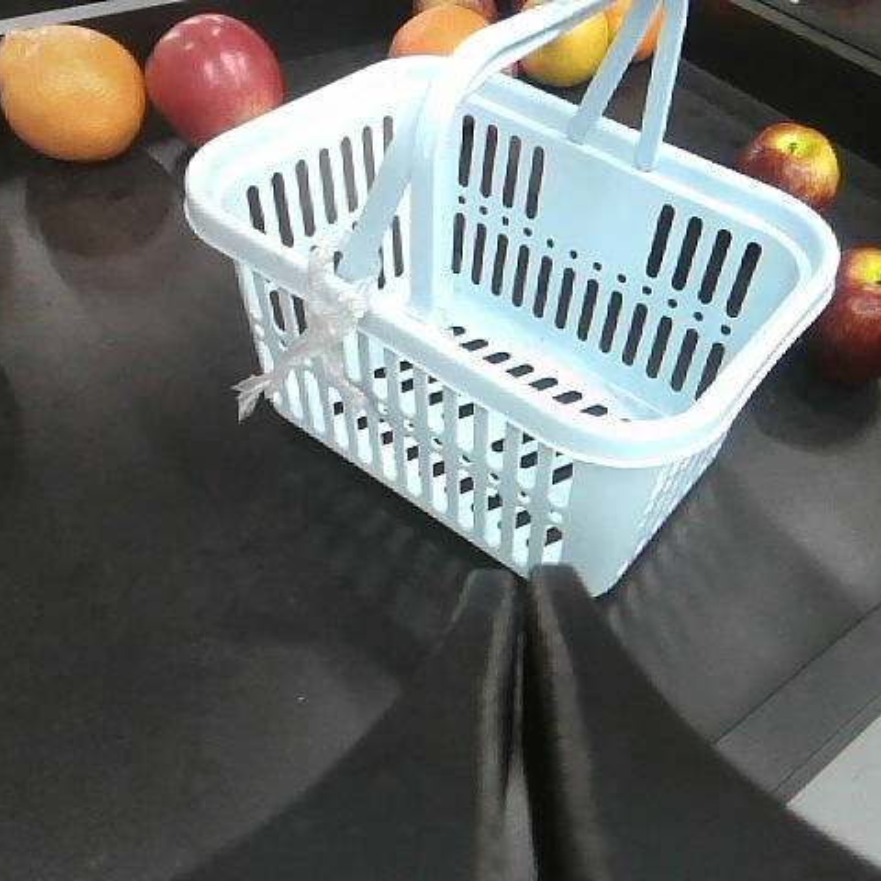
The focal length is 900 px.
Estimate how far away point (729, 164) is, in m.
0.750
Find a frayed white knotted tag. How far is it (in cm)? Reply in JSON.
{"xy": [305, 349], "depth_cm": 35.5}
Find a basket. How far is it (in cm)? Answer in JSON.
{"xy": [505, 349], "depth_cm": 56.1}
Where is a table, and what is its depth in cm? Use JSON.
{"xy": [138, 604], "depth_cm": 42.5}
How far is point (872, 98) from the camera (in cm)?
74.9
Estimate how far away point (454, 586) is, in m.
0.444
